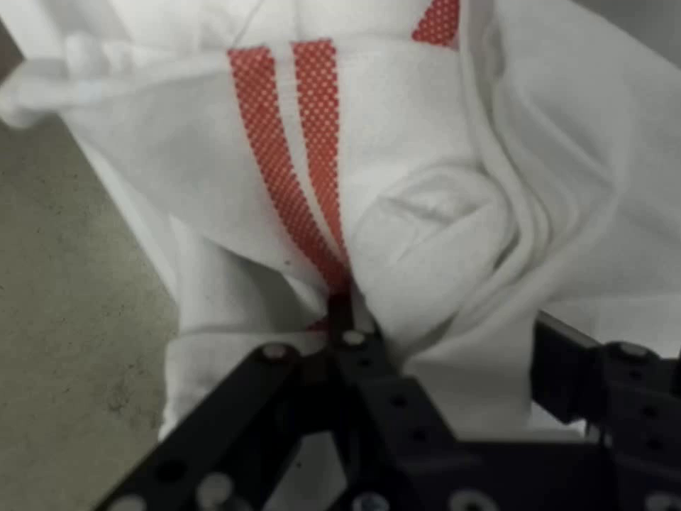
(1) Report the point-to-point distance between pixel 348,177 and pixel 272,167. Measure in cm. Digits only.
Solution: 2.1
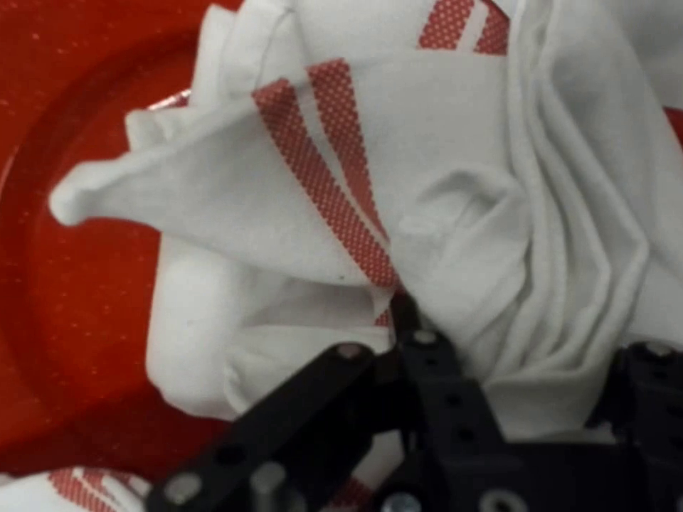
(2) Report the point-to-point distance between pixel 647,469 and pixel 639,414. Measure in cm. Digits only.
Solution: 1.6
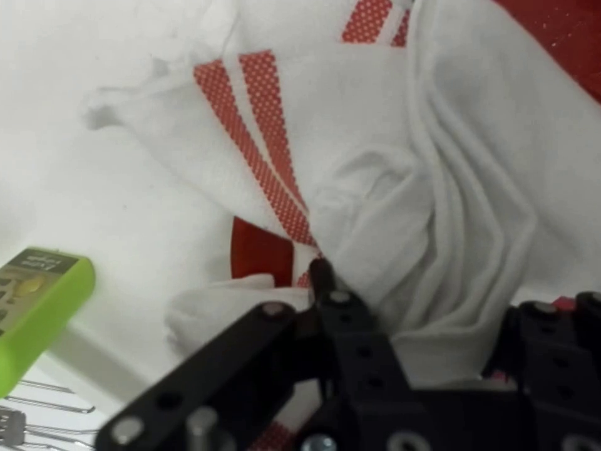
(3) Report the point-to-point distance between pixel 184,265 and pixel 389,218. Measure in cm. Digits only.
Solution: 15.2
